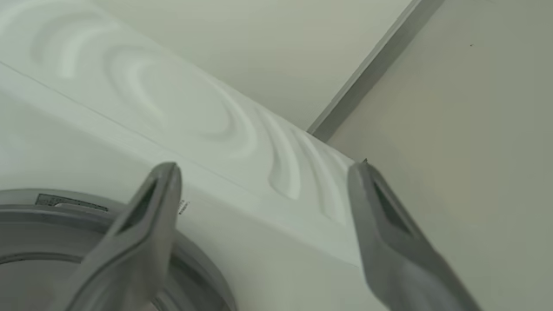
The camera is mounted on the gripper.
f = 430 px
Which of the machine at column 83, row 77 and the surface at column 295, row 79 is at the greater distance from the camera?

surface at column 295, row 79

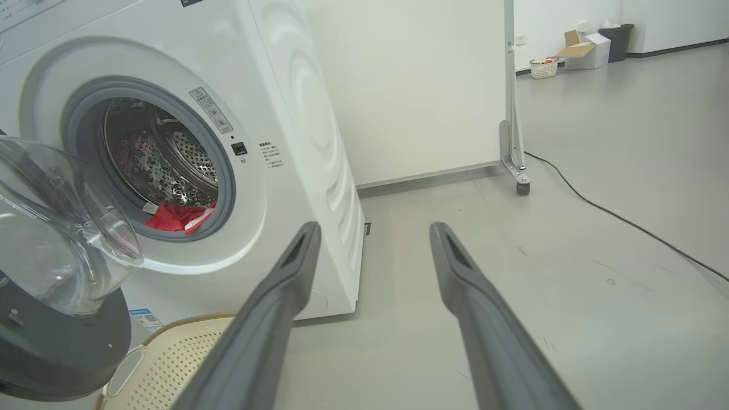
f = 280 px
Which of the bin at column 593, row 42 and the surface at column 59, row 106 is at the greater distance from the camera?

bin at column 593, row 42

